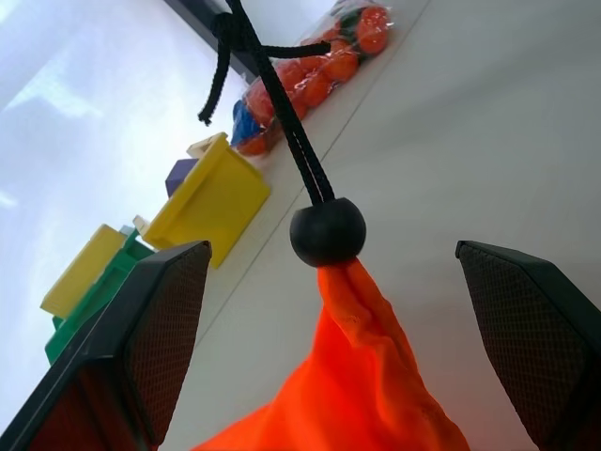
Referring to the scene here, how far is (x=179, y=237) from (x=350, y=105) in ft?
0.678

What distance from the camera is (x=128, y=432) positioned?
61 millimetres

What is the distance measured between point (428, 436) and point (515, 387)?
23 mm

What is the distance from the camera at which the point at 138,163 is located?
0.714 metres

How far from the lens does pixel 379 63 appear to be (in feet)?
1.206

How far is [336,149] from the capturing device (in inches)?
12.75

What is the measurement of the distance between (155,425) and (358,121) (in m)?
0.299

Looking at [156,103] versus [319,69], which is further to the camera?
[156,103]

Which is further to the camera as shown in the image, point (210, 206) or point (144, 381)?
point (210, 206)

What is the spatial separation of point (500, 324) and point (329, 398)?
0.190 feet

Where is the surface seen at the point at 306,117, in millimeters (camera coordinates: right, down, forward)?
(8, -129, 435)

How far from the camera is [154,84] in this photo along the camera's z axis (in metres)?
0.711

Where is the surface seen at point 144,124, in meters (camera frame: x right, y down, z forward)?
(-0.299, -0.199, 0.711)

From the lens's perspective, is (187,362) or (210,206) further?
(210,206)

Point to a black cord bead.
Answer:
(327,232)

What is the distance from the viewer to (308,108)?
0.430 meters

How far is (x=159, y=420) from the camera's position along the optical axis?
6.7 centimetres

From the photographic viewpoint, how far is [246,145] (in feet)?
1.473
